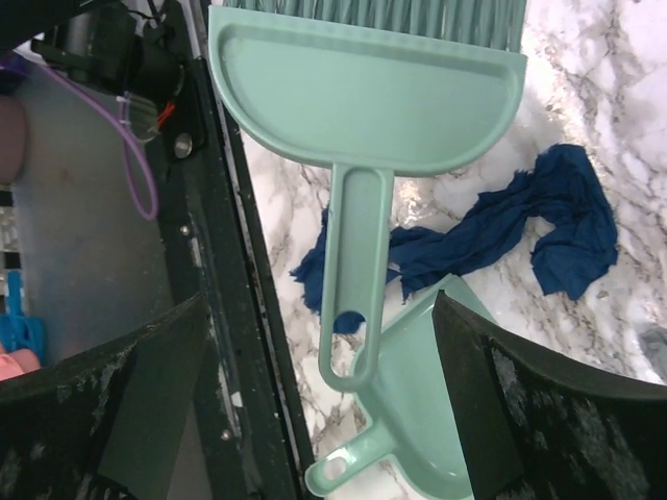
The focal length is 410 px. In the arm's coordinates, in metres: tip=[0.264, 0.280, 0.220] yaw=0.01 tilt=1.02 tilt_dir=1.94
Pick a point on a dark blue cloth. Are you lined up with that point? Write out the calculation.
Dark blue cloth: at (561, 192)
Spot straight below the gripper: (319, 306)
Error right in the picture ≈ 0.076 m
Error up in the picture ≈ 0.063 m
Picture right, in the arm's axes = (cos(yaw), sin(yaw)) = (cos(0.01), sin(0.01)) = (1.000, 0.010)
Picture up, in the arm's axes = (-sin(yaw), cos(yaw)) = (-0.010, 1.000)
Move = error right · picture right + error up · picture up = 0.076 · (1.000, 0.010) + 0.063 · (-0.010, 1.000) = (0.075, 0.064) m
Target = tip + move = (0.264, 0.280) + (0.075, 0.064) = (0.339, 0.344) m
Length of the move = √(0.075² + 0.064²) = 0.099 m
Lined up (within 0.02 m)? 0.099 ≥ 0.02, so no
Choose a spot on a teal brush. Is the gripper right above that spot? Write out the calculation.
Teal brush: at (371, 91)
Spot straight below the gripper: (319, 306)
Error right in the picture ≈ 0.022 m
Error up in the picture ≈ 0.076 m
Picture right, in the arm's axes = (cos(yaw), sin(yaw)) = (cos(0.01), sin(0.01)) = (1.000, 0.010)
Picture up, in the arm's axes = (-sin(yaw), cos(yaw)) = (-0.010, 1.000)
Move = error right · picture right + error up · picture up = 0.022 · (1.000, 0.010) + 0.076 · (-0.010, 1.000) = (0.021, 0.076) m
Target = tip + move = (0.264, 0.280) + (0.021, 0.076) = (0.285, 0.356) m
Length of the move = √(0.021² + 0.076²) = 0.079 m
Lined up (within 0.02 m)? 0.079 ≥ 0.02, so no
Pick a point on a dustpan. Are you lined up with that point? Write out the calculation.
Dustpan: at (411, 426)
Spot straight below the gripper: (319, 306)
Error right in the picture ≈ -0.042 m (measured parallel to the ground, though from here the point appears right of the landing spot)
Error up in the picture ≈ -0.118 m
Picture right, in the arm's axes = (cos(yaw), sin(yaw)) = (cos(0.01), sin(0.01)) = (1.000, 0.010)
Picture up, in the arm's axes = (-sin(yaw), cos(yaw)) = (-0.010, 1.000)
Move = error right · picture right + error up · picture up = -0.042 · (1.000, 0.010) + (-0.118) · (-0.010, 1.000) = (-0.041, -0.118) m
Target = tip + move = (0.264, 0.280) + (-0.041, -0.118) = (0.223, 0.162) m
Length of the move = √((-0.041)² + (-0.118)²) = 0.125 m
Lined up (within 0.02 m)? 0.125 ≥ 0.02, so no
